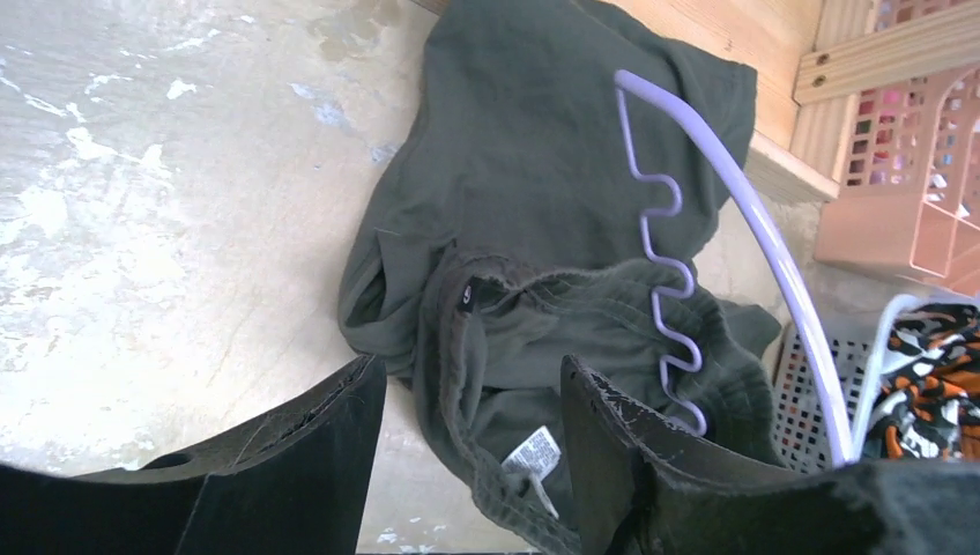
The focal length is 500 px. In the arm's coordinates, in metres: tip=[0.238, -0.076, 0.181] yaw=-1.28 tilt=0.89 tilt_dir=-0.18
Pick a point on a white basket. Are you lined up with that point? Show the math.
White basket: at (855, 332)
Going straight down, the gripper lands at: (345, 309)
Offset right in the image ≈ 0.435 m
Offset up in the image ≈ -0.035 m
Image right, in the arm's axes = (cos(yaw), sin(yaw)) = (cos(-1.28), sin(-1.28)) = (0.287, -0.958)
Image up, in the arm's axes = (-sin(yaw), cos(yaw)) = (0.958, 0.287)
Move = offset right × image right + offset up × image up = 0.435 × (0.287, -0.958) + (-0.035) × (0.958, 0.287) = (0.091, -0.427) m
Goal = tip + move = (0.238, -0.076) + (0.091, -0.427) = (0.329, -0.503) m
Distance to move = √(0.091² + (-0.427)²) = 0.437 m
Lined up (within 0.02 m)? 0.437 ≥ 0.02, so no
